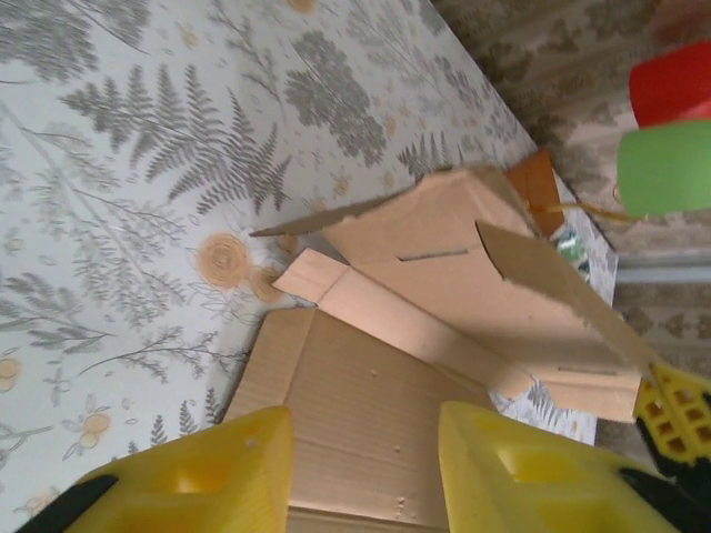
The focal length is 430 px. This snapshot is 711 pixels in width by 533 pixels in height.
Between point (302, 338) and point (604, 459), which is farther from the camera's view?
point (302, 338)

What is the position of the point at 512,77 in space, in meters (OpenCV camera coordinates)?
(0.205, -0.254, 0.574)

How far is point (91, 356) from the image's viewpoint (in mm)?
259

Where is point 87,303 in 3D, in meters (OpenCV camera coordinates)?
(-0.164, 0.022, 0.258)

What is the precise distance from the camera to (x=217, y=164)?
12.43 inches

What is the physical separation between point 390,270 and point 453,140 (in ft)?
0.823

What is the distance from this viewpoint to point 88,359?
0.257 m

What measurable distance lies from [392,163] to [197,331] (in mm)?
252

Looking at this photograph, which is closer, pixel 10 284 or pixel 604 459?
pixel 604 459

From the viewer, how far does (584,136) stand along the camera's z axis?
62.8 centimetres

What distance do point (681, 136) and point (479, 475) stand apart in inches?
16.15

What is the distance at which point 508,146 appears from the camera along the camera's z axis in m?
0.598

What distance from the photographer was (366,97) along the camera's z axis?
41.9cm

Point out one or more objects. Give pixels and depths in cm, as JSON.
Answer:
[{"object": "small orange-brown slab", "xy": [536, 183], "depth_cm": 60.8}, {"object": "paper box", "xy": [444, 278], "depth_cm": 31.8}, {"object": "floral table", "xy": [133, 167], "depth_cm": 27.8}]

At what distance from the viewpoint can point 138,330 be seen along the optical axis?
27.6 centimetres

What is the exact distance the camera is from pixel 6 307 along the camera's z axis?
0.764ft
